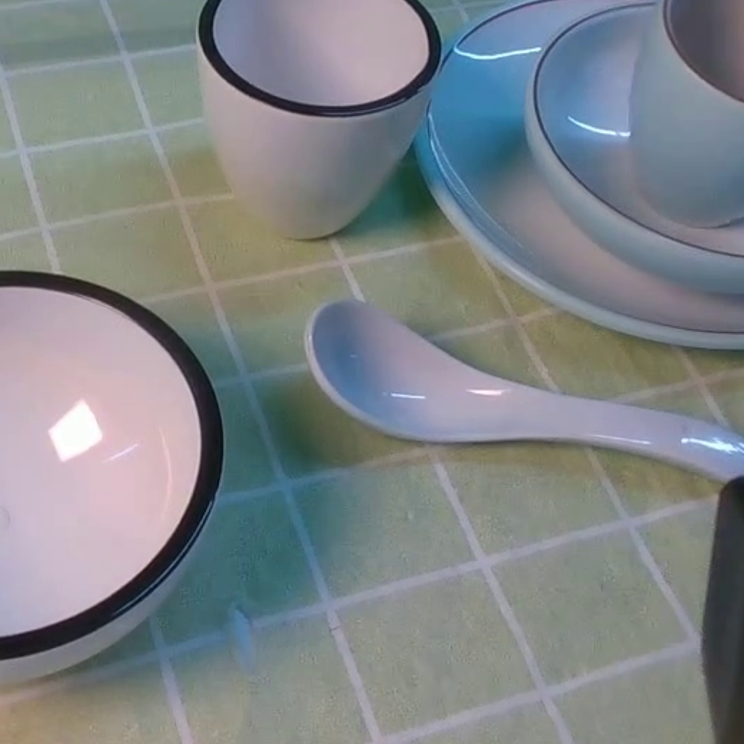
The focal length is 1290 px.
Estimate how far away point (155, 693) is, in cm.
34.3
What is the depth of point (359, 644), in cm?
35.7
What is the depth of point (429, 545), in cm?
37.9
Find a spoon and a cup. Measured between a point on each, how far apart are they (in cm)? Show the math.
Spoon: at (409, 391), depth ~ 41.1 cm
Cup: at (321, 47), depth ~ 44.0 cm
Offset in the image plane ~ 11.8 cm
Depth offset = 44.0 - 41.1 = 2.9 cm
Straight-line distance = sqrt(offset in the image plane**2 + depth offset**2) = sqrt(11.8**2 + 2.9**2) = 12.2 cm
